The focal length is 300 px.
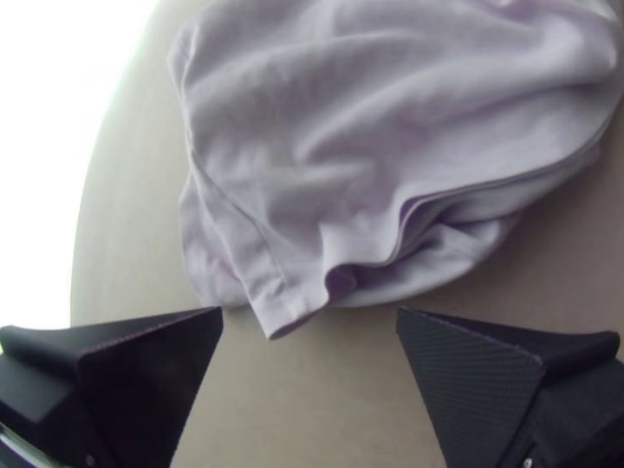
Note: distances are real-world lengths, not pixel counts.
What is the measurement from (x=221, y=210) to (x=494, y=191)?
14.6cm

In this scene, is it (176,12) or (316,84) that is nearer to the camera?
(316,84)

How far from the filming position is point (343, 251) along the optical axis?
0.444ft

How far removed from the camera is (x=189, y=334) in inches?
3.18

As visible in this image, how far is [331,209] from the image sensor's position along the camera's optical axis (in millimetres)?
149

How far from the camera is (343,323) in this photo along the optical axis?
0.169m

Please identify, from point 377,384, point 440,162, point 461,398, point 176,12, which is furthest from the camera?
point 176,12

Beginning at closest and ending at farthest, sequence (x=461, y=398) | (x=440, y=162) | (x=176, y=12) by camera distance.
(x=461, y=398) → (x=440, y=162) → (x=176, y=12)

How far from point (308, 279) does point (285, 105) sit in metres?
0.095

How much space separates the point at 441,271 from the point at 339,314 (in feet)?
0.225

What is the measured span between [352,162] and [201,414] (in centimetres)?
23.5

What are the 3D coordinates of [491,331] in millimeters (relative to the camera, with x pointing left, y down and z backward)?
(-43, 23, -59)

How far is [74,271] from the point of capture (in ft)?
1.072

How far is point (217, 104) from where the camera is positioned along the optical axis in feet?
0.522

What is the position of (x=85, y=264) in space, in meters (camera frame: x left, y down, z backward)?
(0.298, 0.039, -0.310)

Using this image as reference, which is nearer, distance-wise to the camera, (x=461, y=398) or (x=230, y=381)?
(x=461, y=398)

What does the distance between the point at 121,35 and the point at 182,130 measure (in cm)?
33.4

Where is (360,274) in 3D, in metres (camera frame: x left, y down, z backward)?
(-0.023, 0.020, -0.144)

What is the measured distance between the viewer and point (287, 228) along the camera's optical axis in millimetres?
151

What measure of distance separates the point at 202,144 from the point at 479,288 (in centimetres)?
17.9

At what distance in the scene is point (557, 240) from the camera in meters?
0.122

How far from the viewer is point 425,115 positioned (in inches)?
5.13
